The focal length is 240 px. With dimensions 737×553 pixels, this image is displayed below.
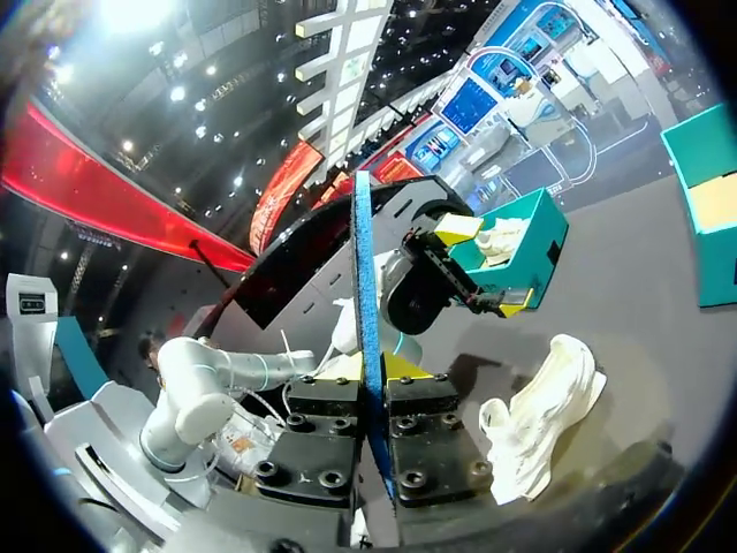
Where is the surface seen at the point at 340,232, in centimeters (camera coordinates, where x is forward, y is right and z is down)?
(277.1, -37.8, -37.7)

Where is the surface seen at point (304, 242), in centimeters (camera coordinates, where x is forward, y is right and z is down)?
(273.0, -79.0, -25.9)

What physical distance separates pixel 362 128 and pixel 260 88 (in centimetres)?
384.4

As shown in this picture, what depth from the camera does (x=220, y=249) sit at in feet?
19.73

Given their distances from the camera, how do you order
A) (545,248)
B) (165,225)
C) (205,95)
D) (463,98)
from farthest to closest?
(463,98)
(165,225)
(205,95)
(545,248)

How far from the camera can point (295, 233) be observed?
8.923 ft

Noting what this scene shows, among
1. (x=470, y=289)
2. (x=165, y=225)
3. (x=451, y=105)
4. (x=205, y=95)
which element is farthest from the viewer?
(x=451, y=105)

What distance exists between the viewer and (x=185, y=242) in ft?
17.17

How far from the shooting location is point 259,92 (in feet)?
14.31

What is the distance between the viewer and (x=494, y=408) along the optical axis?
23.6 centimetres

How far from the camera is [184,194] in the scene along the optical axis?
4794 millimetres

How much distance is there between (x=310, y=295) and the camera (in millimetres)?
2605

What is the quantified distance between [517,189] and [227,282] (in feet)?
25.44

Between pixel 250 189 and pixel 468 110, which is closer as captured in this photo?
pixel 468 110

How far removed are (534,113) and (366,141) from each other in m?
5.38

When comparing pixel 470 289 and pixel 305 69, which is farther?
pixel 305 69

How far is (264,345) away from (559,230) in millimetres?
2784

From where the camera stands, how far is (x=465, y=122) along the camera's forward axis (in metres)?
6.15

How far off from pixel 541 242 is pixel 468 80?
7.11 metres

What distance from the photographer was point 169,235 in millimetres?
4571

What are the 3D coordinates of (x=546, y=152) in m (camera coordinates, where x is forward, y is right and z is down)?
(4.147, 3.990, -2.589)

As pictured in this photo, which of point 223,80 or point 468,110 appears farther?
point 468,110

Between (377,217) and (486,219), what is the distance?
211.7 cm
